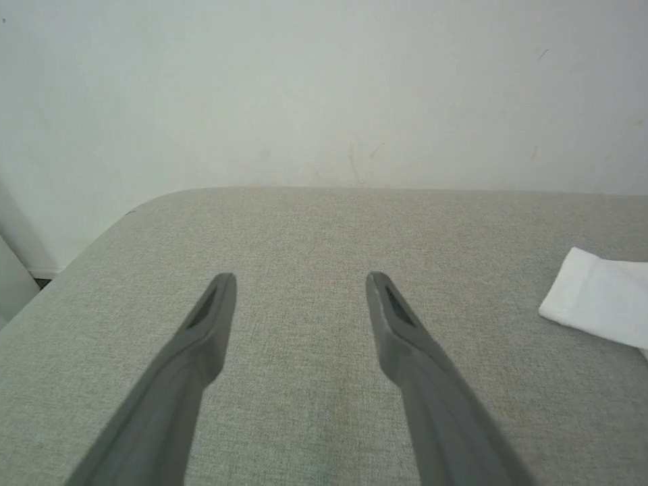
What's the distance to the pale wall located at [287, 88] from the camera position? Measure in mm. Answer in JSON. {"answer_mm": 482}
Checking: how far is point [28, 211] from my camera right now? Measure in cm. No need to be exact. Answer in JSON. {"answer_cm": 68}
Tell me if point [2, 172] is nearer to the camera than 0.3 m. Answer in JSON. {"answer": false}
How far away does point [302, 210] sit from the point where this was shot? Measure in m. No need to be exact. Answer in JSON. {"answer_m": 0.36}
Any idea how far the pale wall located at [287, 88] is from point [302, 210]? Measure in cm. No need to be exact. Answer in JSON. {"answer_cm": 23}
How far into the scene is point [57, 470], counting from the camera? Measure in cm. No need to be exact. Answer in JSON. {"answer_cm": 17}
